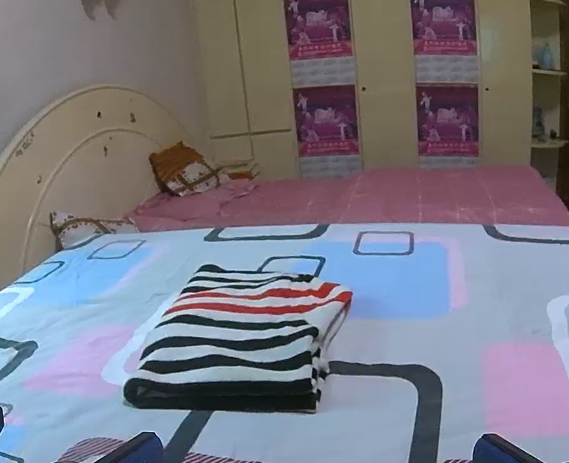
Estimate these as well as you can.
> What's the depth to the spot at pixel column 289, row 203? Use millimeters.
I'd estimate 2100 mm.
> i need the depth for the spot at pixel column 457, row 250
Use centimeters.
I'd say 77.6 cm.
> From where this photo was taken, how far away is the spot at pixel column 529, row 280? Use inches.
Approximately 25.5 in.
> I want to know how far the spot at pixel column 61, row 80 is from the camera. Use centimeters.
I'd estimate 168.1 cm.
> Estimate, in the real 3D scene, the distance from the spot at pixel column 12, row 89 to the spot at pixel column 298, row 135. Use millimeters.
Estimated: 1840 mm.
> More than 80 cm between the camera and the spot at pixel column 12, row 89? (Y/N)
Y
